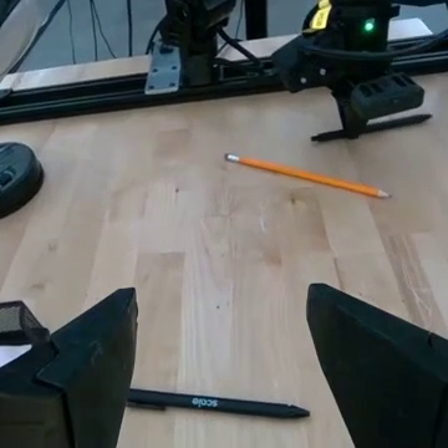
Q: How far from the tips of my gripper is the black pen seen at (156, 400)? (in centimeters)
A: 22.5 centimeters
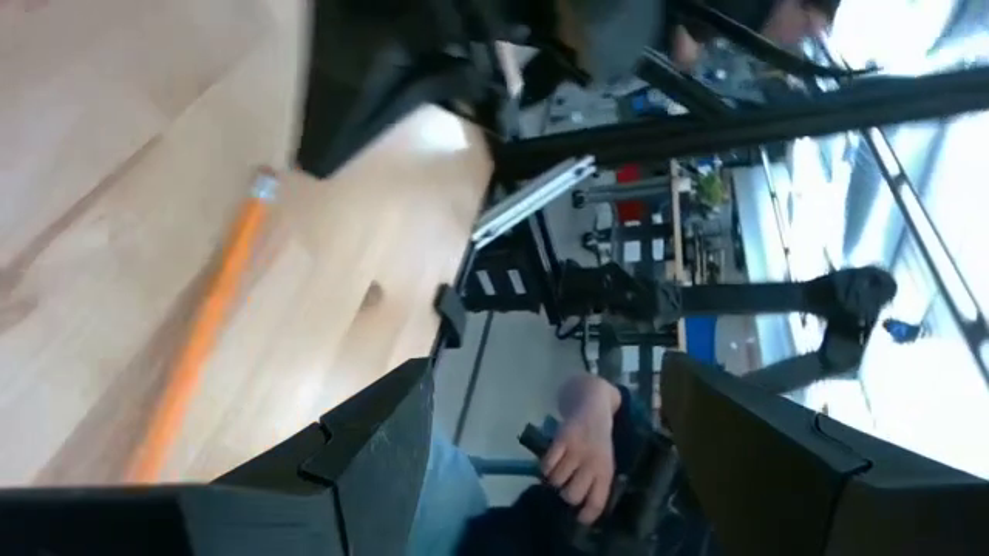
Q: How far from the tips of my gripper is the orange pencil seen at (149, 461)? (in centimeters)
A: 16.2 centimeters
